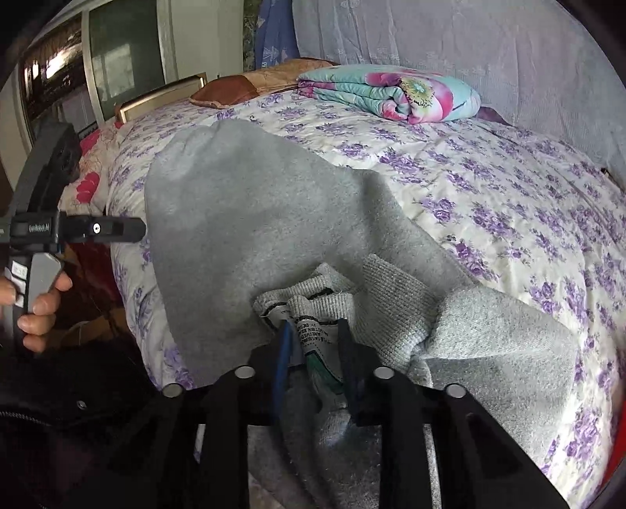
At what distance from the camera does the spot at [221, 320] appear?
147 mm
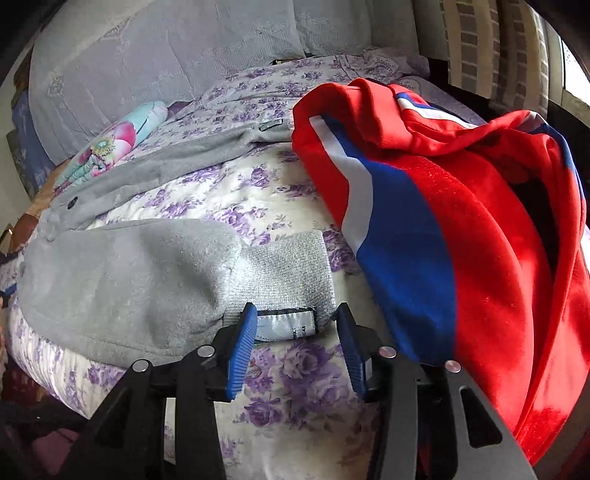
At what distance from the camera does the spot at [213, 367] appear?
71 mm
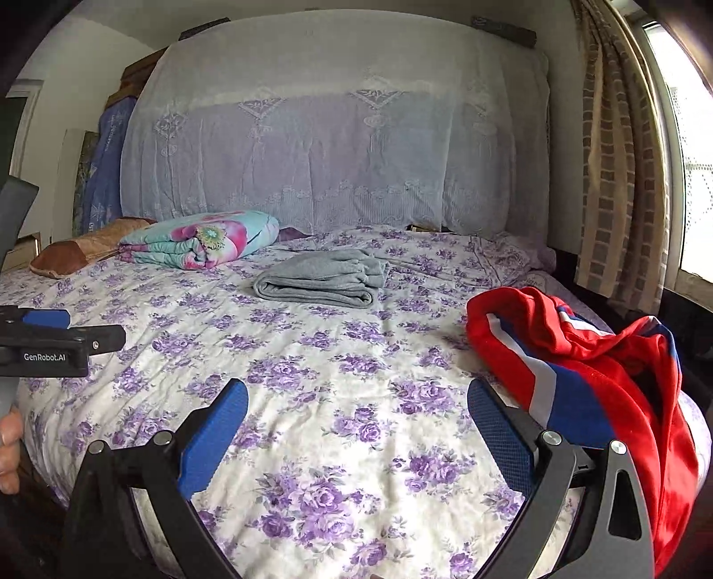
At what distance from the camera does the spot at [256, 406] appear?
228 mm
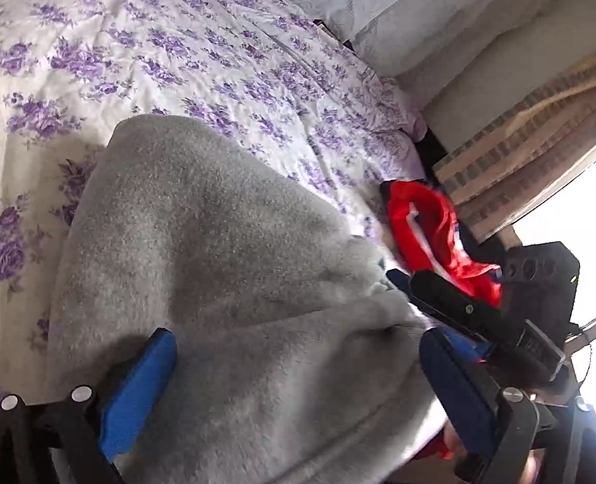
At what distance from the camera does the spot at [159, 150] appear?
131 mm
